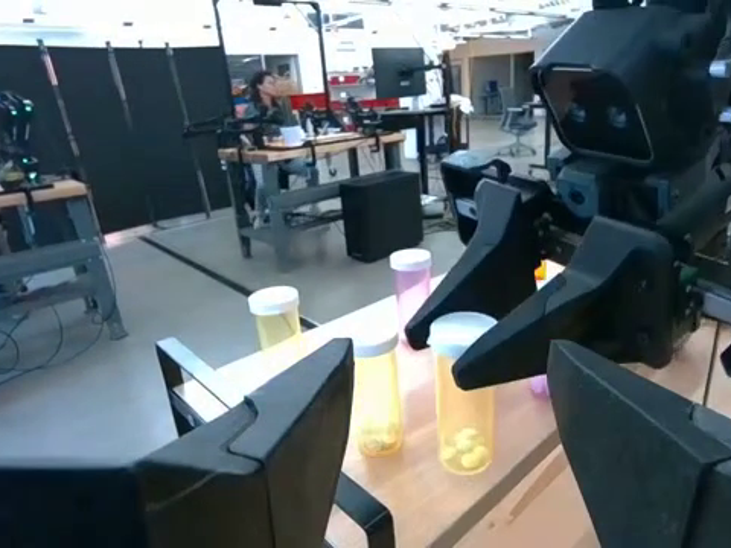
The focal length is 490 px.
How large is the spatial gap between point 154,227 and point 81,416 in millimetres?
2679

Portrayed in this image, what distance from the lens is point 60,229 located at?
9.699 feet

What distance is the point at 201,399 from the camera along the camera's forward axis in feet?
0.957

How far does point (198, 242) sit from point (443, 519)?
461.4 centimetres

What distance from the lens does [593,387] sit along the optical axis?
0.082 m

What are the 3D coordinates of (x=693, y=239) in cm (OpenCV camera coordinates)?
(12.9, -1.4, 18.1)

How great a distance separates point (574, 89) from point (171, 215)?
4.761m

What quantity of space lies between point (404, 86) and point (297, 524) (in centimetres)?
425.8

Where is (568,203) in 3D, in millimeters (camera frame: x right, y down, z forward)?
(95, -33, 223)

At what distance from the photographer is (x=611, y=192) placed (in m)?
0.201

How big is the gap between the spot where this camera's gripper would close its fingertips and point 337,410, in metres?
0.033

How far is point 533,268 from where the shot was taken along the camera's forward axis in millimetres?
240

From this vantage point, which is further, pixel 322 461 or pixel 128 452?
pixel 128 452

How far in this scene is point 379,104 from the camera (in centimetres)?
427.0

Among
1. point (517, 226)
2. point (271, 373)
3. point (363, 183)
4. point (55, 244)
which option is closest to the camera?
point (517, 226)

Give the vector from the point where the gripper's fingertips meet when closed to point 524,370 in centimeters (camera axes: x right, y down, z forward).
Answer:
(4.0, 1.7, 7.6)

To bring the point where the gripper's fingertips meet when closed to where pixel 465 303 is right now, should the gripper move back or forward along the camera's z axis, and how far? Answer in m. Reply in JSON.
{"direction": "forward", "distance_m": 0.114}

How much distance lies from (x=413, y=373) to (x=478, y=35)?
17.228 ft

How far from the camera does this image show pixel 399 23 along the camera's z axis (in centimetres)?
479.3

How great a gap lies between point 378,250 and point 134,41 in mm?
2687

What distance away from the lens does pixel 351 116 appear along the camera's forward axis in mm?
3790

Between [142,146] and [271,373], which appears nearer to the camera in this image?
[271,373]

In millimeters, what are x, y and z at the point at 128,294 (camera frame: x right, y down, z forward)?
(-1566, 138, 3450)

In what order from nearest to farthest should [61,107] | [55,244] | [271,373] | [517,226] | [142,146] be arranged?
1. [517,226]
2. [271,373]
3. [55,244]
4. [61,107]
5. [142,146]

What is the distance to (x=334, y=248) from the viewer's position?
4.019m

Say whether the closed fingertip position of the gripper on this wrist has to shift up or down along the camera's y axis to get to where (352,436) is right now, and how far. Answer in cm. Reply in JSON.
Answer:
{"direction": "down", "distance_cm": 6.1}

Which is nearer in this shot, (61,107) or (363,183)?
(363,183)
